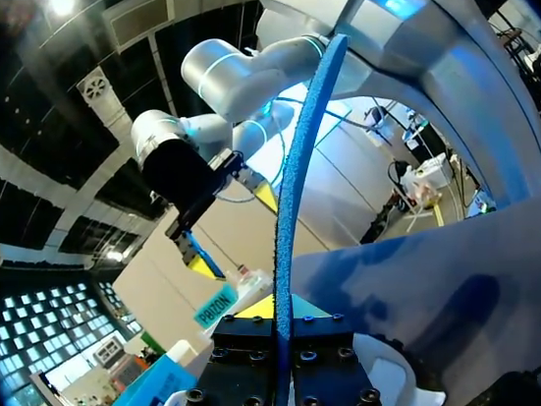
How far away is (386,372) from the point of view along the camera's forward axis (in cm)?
7.6

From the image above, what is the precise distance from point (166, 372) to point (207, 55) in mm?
790

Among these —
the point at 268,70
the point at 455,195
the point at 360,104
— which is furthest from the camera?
the point at 360,104

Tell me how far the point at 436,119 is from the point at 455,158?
1.965m

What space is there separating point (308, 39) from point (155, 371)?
3.078ft

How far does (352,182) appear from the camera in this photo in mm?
2371

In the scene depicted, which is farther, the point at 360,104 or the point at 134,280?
the point at 360,104

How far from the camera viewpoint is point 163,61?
3005 mm

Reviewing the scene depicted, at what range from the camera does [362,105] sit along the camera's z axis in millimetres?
2487

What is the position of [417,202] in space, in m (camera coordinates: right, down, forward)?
(1.479, -0.034, 1.715)

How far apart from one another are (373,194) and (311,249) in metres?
1.084

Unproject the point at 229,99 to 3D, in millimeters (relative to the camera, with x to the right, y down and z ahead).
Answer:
(-72, -176, 319)

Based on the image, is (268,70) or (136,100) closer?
(268,70)

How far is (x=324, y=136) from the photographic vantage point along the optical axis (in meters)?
1.773

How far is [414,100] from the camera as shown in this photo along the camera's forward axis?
15.71 inches

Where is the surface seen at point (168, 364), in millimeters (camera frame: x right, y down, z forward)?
(-334, 493, 444)

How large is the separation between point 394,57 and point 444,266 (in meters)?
0.388

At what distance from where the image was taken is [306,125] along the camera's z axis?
0.077 m

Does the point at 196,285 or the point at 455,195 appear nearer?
the point at 455,195

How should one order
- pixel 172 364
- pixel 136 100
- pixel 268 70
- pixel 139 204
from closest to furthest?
pixel 268 70 → pixel 172 364 → pixel 136 100 → pixel 139 204

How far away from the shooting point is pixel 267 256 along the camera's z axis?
2.117 metres

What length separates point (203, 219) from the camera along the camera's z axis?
215.5 centimetres

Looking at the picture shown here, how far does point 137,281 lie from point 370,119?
3.666 metres
